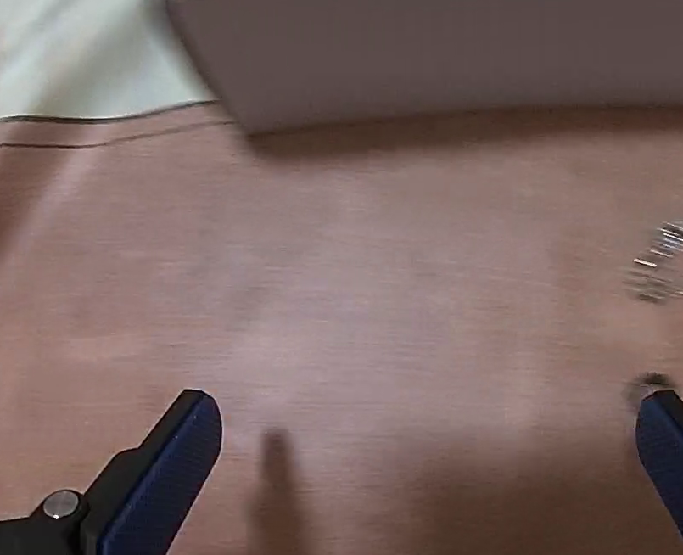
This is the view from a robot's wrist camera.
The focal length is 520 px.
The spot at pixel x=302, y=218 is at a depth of 0.168 meters.
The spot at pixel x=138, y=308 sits 0.168 meters from the camera.
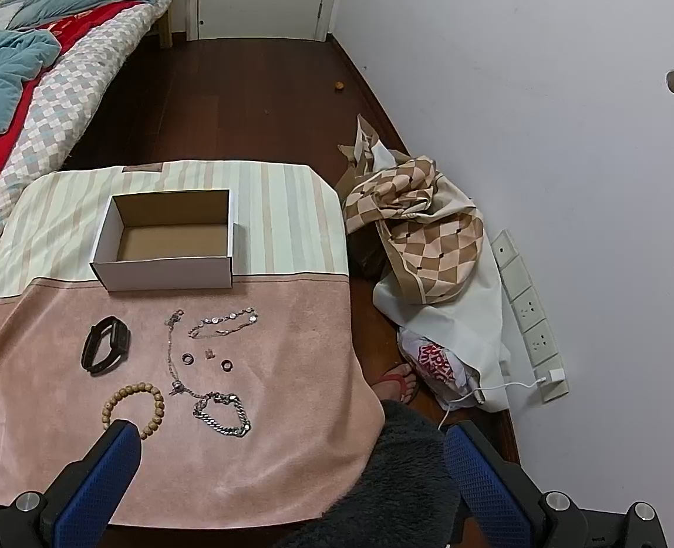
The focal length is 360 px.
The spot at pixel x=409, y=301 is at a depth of 0.863 meters.
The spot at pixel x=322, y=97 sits 1.690 meters from the camera.
